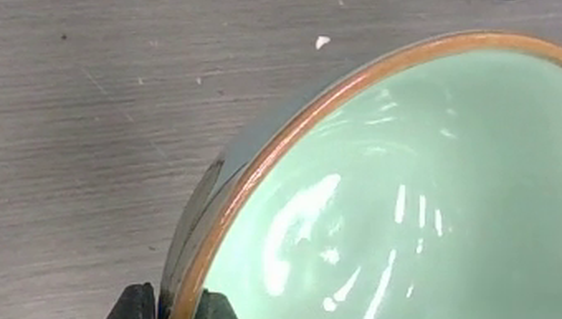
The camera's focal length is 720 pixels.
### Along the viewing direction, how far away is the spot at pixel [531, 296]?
185 millimetres

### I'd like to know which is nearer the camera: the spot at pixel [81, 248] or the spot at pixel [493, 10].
the spot at pixel [81, 248]

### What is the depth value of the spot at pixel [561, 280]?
182 millimetres

